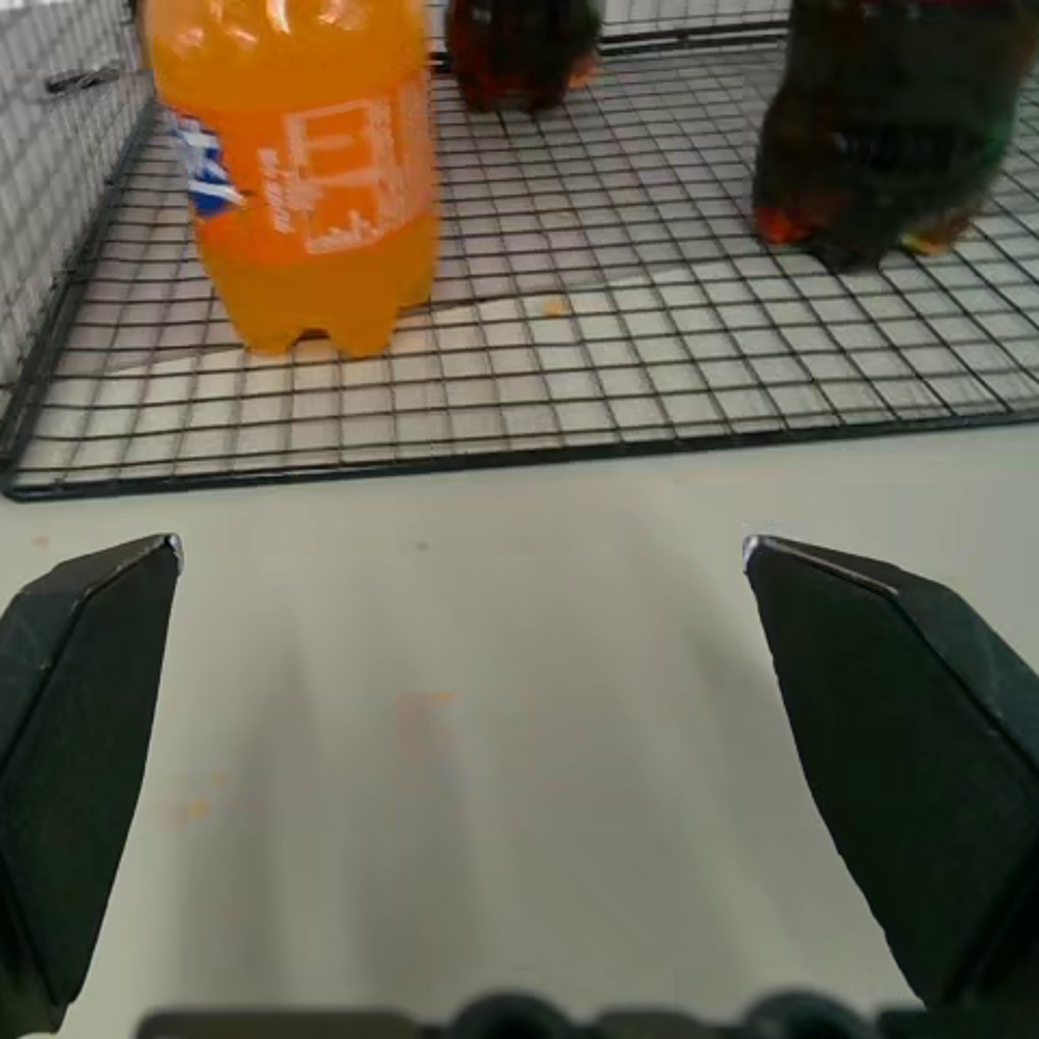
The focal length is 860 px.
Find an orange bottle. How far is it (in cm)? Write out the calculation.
Location: (299, 163)
Opposite edges: (188, 182), (435, 169)
Apparent size = √((435 - 188)² + (182 - 169)²) = 247 px
True size ≈ 5.5 cm
Depth = focal length · true size / apparent size = 860 · 5.5 / 247 = 19.1 cm
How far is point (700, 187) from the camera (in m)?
0.271
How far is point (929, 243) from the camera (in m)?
0.224
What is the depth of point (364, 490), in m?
0.190
